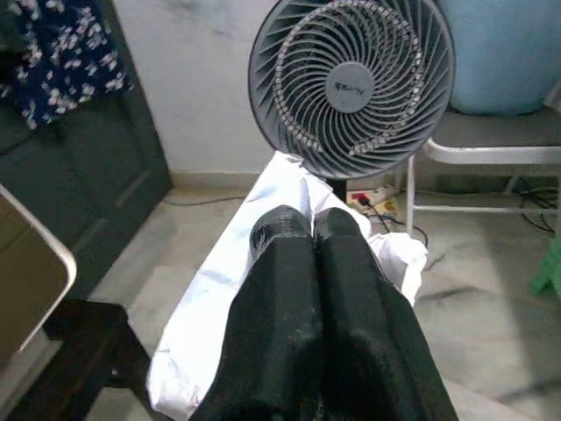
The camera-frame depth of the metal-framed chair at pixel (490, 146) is 84 cm.
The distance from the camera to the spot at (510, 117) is 95 cm.
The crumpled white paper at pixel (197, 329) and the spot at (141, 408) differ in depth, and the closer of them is the crumpled white paper at pixel (197, 329).
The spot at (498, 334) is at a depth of 87 cm.
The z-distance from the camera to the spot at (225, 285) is 10 cm.
